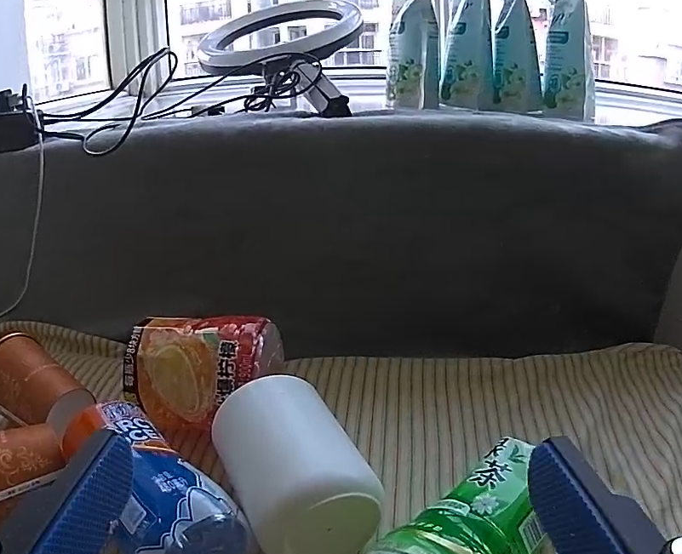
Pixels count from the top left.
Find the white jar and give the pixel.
column 297, row 479
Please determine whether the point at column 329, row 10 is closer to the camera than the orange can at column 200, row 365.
Nope.
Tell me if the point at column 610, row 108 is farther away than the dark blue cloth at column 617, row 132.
Dark blue cloth not found.
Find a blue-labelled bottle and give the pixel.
column 163, row 505
